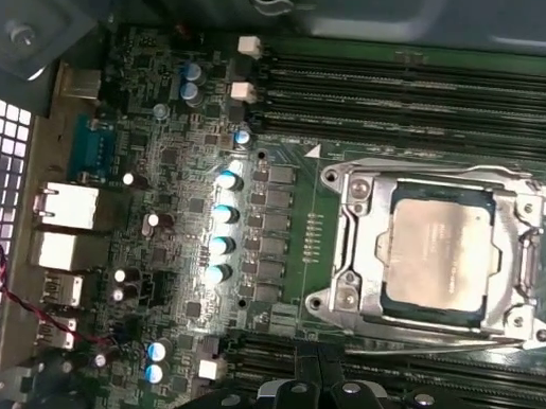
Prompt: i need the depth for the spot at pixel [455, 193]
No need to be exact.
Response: 17 centimetres

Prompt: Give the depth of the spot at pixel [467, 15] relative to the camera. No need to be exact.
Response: 16 centimetres

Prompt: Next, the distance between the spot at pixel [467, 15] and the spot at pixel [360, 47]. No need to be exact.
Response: 5 centimetres

